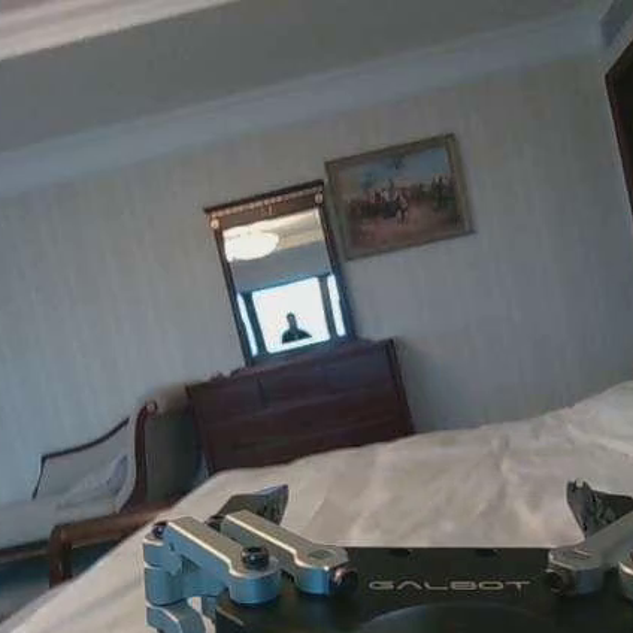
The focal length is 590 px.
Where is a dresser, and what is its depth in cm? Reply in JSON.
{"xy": [329, 399], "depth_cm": 316.8}
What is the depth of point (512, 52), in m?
3.497
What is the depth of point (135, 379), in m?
3.671
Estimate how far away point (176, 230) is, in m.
3.604
